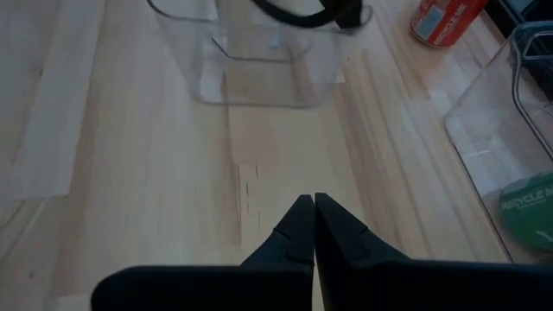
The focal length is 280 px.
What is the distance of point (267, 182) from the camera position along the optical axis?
10.08 inches

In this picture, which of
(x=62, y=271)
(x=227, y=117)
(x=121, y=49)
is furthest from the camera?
(x=121, y=49)

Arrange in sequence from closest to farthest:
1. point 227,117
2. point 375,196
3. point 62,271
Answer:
point 62,271 < point 375,196 < point 227,117

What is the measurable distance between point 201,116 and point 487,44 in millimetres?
390

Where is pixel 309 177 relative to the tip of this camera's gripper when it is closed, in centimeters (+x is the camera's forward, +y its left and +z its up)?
(15.3, -1.9, -0.1)

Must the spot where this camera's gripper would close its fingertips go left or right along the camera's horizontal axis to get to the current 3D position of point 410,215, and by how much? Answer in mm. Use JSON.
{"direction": "right", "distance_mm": 111}

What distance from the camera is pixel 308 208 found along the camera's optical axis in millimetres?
89

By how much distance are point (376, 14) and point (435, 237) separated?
0.299 metres

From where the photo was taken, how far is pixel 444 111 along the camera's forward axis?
0.316 m

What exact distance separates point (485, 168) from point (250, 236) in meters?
0.248

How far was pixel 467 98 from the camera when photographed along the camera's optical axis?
1.074 feet

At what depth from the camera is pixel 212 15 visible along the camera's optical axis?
1.144 feet

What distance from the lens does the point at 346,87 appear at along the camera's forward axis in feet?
1.041

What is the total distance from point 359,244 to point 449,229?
23.7 centimetres

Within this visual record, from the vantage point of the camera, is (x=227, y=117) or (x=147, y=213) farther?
(x=227, y=117)

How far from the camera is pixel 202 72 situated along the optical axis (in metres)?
0.306

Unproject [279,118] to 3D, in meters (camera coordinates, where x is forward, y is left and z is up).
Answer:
(0.289, -0.001, 0.039)

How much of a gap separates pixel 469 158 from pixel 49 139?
41.0 cm

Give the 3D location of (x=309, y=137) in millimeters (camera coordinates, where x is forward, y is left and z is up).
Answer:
(282, -31, 19)

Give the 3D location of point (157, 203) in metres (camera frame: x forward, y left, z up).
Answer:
(0.237, 0.102, -0.039)

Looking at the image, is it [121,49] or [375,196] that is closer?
[375,196]

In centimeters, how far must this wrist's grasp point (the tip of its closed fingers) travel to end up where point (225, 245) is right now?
14.0

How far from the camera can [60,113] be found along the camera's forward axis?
0.266m

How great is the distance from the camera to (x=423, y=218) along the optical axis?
25.5cm

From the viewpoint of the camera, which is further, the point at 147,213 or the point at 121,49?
the point at 121,49

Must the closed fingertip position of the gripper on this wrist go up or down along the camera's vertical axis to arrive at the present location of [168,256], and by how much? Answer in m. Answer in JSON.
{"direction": "down", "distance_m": 0.060}

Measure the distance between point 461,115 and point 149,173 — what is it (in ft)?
1.102
